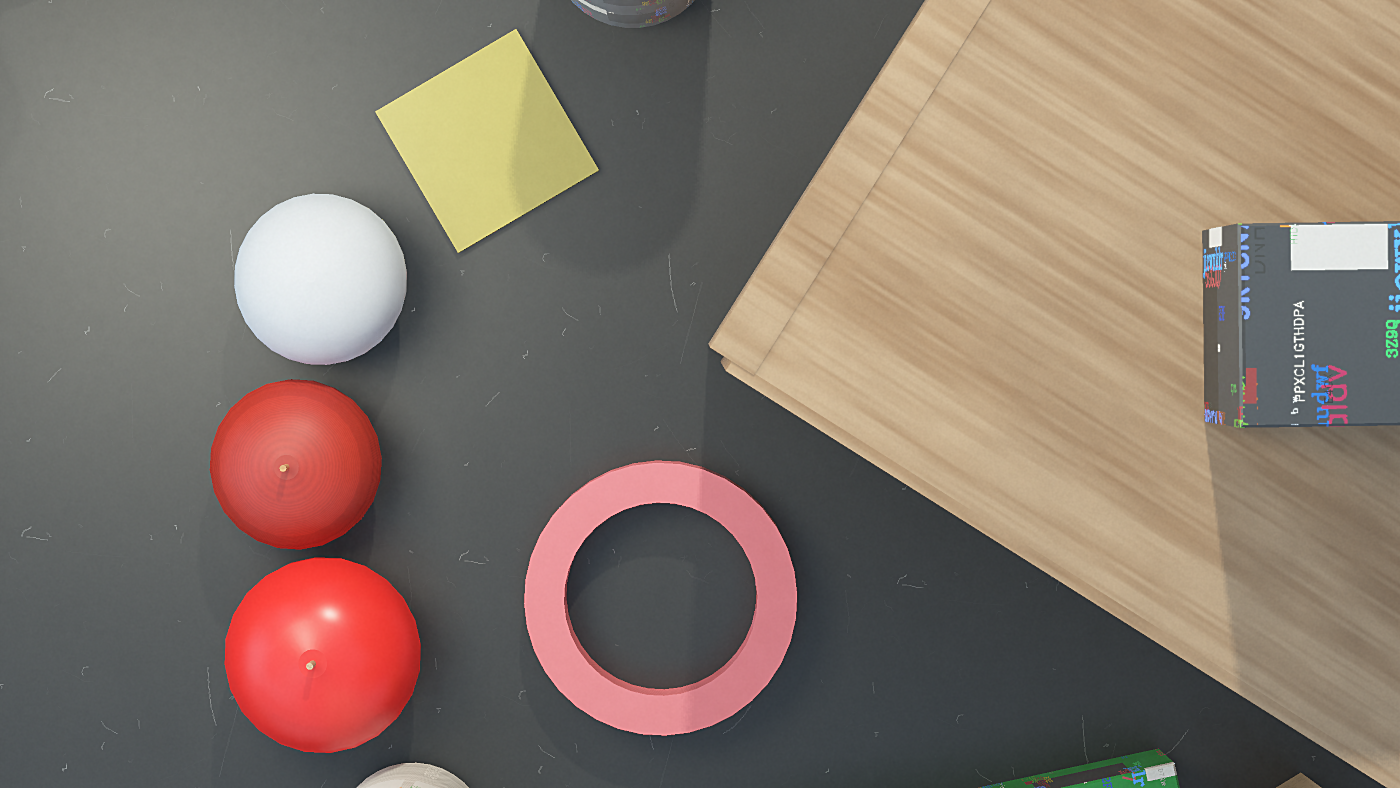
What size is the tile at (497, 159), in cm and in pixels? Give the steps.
Actual size ~ 6.5 cm
Endpoints: (445, 70), (528, 211)
Size in pixels = sqrt((528 - 445)**2 + (211 - 70)**2) = 164 px
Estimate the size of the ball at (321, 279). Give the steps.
Actual size ~ 6.6 cm
Endpoints: (234, 279), (406, 279)
Size in pixels = 406 - 234 = 172 px
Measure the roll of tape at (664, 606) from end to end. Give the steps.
Actual size ~ 10.7 cm
Endpoints: (599, 476), (721, 720)
Size in pixels = sqrt((721 - 599)**2 + (720 - 476)**2) = 273 px
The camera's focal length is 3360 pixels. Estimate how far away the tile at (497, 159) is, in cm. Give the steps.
Distance from the camera = focal length * actual size / size in pixels = 3360 * 6.5 / 164 = 133.2 cm
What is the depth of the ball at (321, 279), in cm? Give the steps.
Distance from the camera = focal length * actual size / size in pixels = 3360 * 6.6 / 172 = 128.9 cm
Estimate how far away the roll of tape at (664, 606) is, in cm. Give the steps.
Distance from the camera = focal length * actual size / size in pixels = 3360 * 10.7 / 273 = 131.7 cm
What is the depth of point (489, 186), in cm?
133.7
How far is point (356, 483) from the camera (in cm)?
129.2
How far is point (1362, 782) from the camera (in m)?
1.34
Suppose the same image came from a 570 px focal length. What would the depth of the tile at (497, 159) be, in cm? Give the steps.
Distance from the camera = focal length * actual size / size in pixels = 570 * 6.5 / 164 = 22.6 cm
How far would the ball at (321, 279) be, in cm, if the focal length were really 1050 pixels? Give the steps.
Distance from the camera = focal length * actual size / size in pixels = 1050 * 6.6 / 172 = 40.3 cm
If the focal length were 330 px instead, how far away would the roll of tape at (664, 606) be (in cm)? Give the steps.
Distance from the camera = focal length * actual size / size in pixels = 330 * 10.7 / 273 = 12.9 cm
